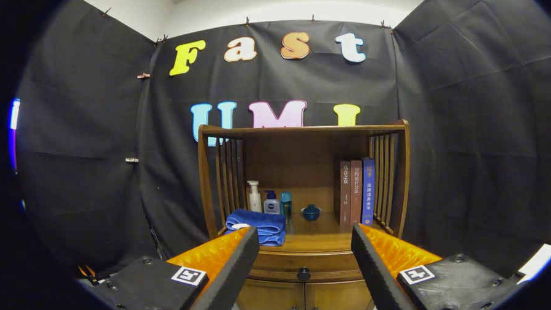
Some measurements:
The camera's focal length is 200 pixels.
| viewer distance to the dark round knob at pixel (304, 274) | 18in |
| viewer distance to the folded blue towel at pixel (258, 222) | 23in |
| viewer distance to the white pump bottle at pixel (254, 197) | 28in |
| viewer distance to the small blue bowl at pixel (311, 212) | 27in |
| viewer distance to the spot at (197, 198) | 46in |
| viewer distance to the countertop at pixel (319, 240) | 21in |
